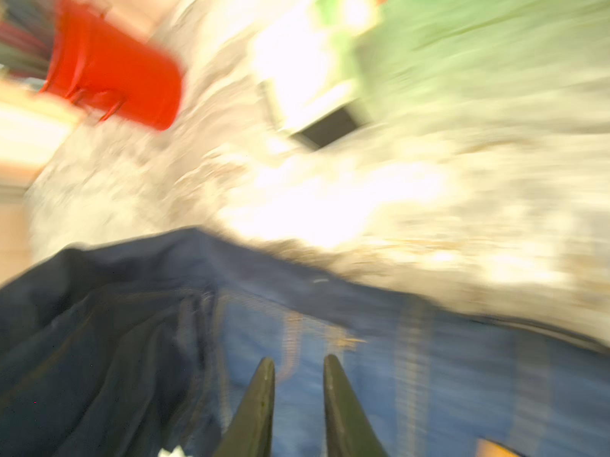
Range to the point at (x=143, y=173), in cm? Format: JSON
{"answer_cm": 34.4}

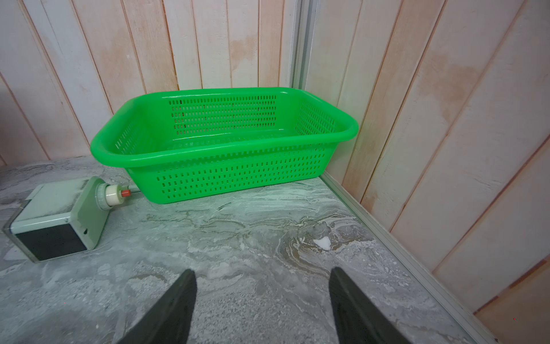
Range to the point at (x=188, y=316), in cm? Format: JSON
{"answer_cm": 8.4}

